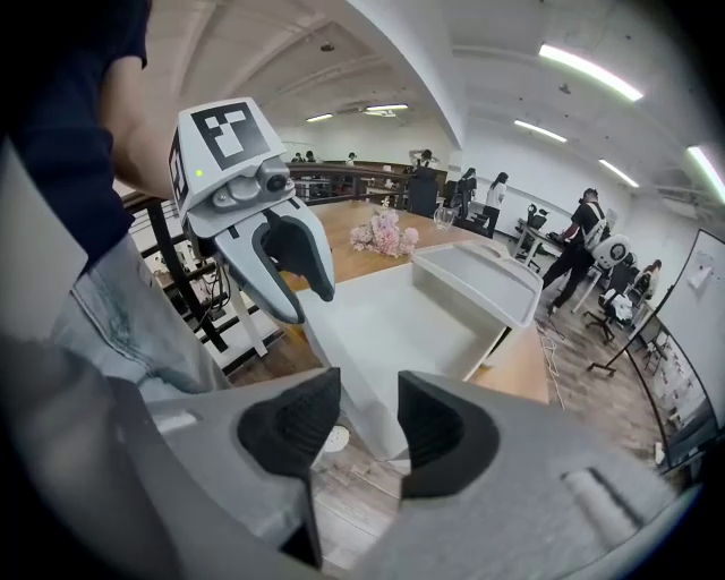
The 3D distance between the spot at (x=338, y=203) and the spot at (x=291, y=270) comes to 99.6 centimetres.
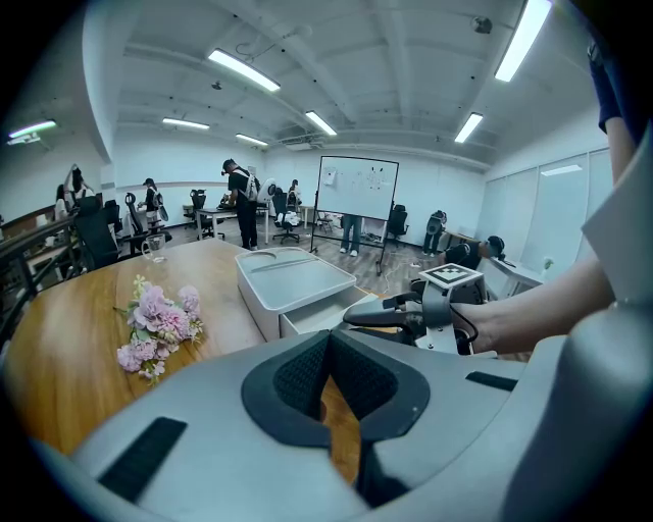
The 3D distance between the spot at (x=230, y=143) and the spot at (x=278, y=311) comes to 680.8 centimetres.
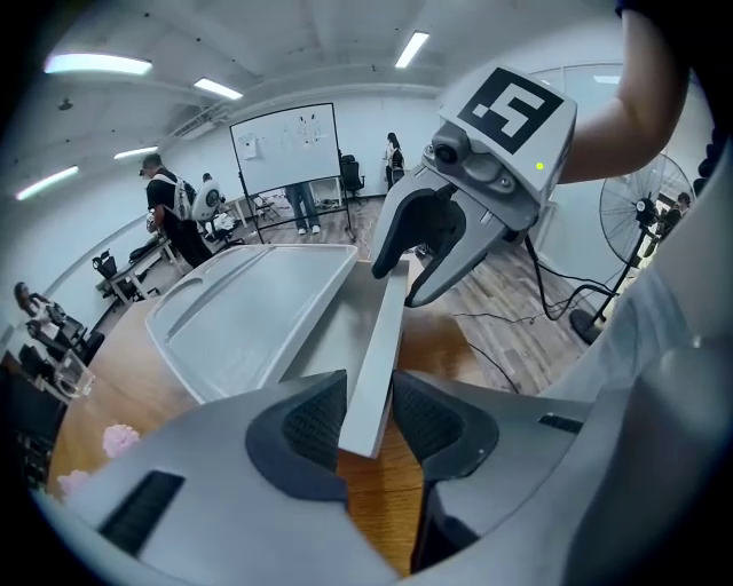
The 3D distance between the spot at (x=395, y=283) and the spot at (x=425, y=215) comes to 7.5 centimetres.
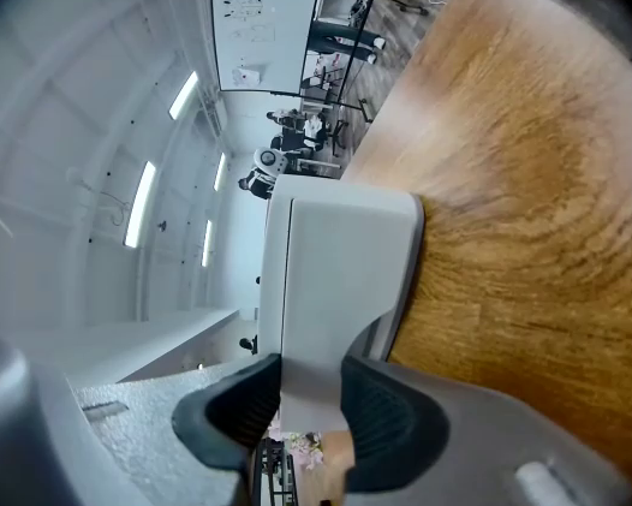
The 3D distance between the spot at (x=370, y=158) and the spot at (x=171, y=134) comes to 521.3 centimetres.
